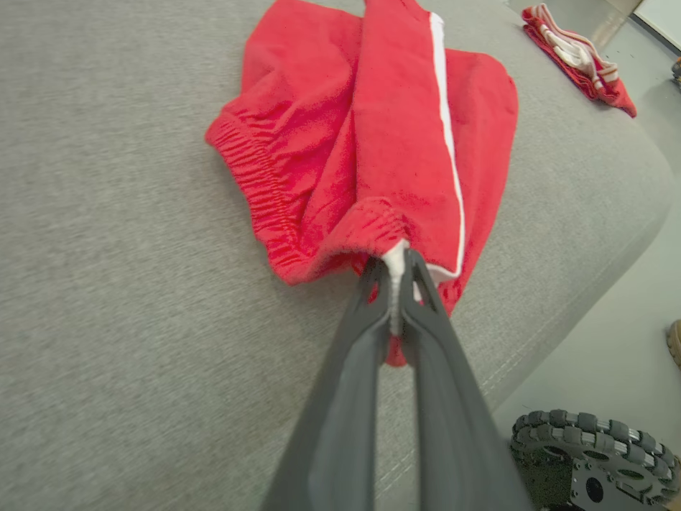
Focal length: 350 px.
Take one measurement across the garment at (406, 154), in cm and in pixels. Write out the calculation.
Physical span ≈ 16.3 cm
Edge pixels: (227, 104), (505, 183)
Span in pixels = sqrt((505 - 227)^2 + (183 - 104)^2) = 289 px
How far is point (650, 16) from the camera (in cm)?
304.3
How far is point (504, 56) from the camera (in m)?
0.41
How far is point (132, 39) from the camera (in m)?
0.20
